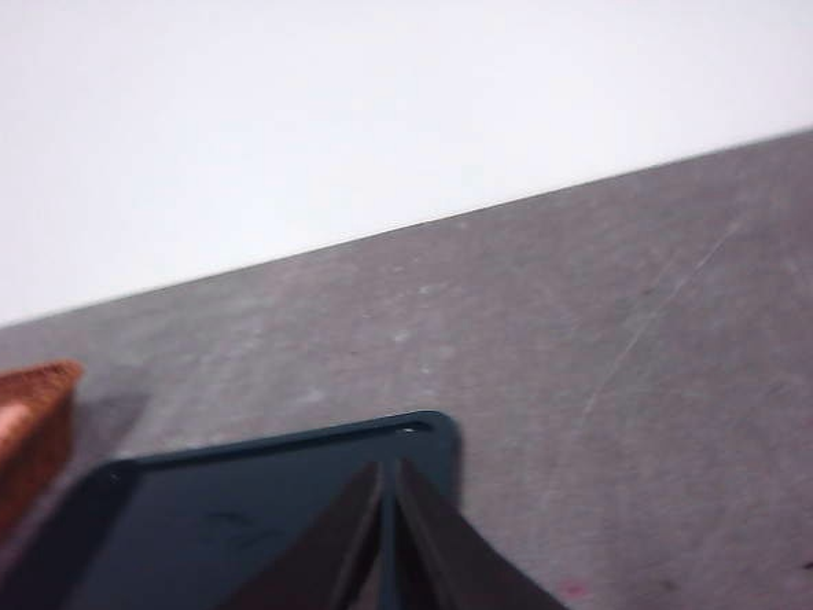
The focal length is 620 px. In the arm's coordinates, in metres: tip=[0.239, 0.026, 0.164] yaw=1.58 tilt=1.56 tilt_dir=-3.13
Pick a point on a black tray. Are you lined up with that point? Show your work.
Black tray: at (210, 515)
Spot straight below the gripper: below the image
Offset right in the image: about -0.151 m
Offset up in the image: about 0.190 m
Image right, in the arm's axes = (cos(yaw), sin(yaw)) = (cos(1.58), sin(1.58)) = (-0.009, 1.000)
Image up, in the arm's axes = (-sin(yaw), cos(yaw)) = (-1.000, -0.009)
Move = offset right * image right + offset up * image up = -0.151 * (-0.009, 1.000) + 0.190 * (-1.000, -0.009) = (-0.189, -0.153) m
Target = tip + move = (0.239, 0.026) + (-0.189, -0.153) = (0.050, -0.127) m
Length of the move = sqrt((-0.189)^2 + (-0.153)^2) = 0.243 m
Lined up (within 0.02 m)? 0.243 >= 0.02, so no
